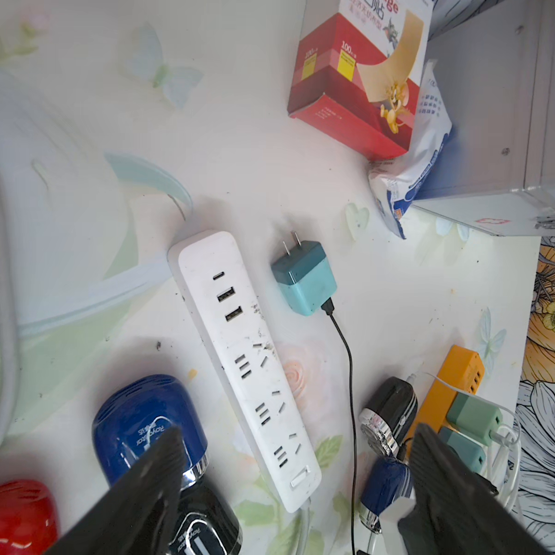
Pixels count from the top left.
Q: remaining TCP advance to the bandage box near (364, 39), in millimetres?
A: 221
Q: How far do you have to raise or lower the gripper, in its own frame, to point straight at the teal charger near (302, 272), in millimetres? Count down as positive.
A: +23
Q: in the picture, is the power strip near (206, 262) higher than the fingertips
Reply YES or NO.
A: YES
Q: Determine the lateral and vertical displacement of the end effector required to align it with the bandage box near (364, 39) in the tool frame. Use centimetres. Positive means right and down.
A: [+4.8, -12.7]
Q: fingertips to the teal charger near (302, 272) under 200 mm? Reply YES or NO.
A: YES
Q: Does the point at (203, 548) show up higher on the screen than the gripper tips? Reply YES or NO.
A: NO
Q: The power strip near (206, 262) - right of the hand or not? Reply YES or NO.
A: NO
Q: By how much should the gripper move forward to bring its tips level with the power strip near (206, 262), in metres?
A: 0.116
